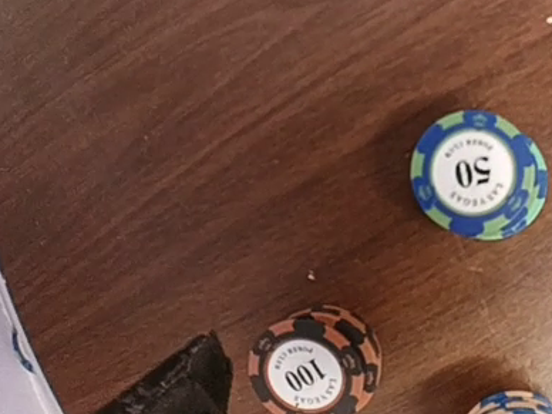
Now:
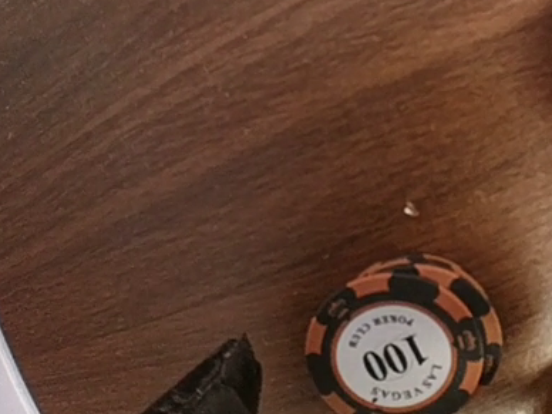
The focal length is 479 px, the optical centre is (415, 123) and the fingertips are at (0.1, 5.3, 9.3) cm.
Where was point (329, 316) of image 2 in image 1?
[260, 349]
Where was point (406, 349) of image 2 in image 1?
[311, 368]
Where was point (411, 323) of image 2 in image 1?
[312, 351]
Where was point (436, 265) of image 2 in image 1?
[327, 312]
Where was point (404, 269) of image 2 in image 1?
[304, 316]
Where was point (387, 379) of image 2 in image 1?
[302, 389]
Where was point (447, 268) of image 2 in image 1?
[335, 313]
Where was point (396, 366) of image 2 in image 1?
[306, 380]
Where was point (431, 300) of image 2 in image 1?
[321, 336]
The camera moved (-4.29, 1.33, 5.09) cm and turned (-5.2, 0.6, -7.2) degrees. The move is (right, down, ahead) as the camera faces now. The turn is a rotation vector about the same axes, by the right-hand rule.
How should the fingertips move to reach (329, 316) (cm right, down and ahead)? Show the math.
Same point in image 1: (260, 349)
Lens distortion: too large to triangulate
Depth ≈ 9.8 cm
Right of the camera ≈ -1.9 cm
Down from the camera ≈ 4.2 cm
From the fingertips = (right, down, depth) - fingertips = (-1.9, 4.2, 9.8) - (0.1, 5.3, 9.3) = (-2.0, -1.1, 0.5) cm
Would the fingertips close on that exact spot? maybe
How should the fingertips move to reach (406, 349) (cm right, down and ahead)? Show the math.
Same point in image 1: (311, 368)
Lens distortion: too large to triangulate
Depth ≈ 9.7 cm
Right of the camera ≈ -0.2 cm
Down from the camera ≈ 4.9 cm
From the fingertips = (right, down, depth) - fingertips = (-0.2, 4.9, 9.7) - (0.1, 5.3, 9.3) = (-0.3, -0.4, 0.4) cm
Would the fingertips close on that exact spot? maybe
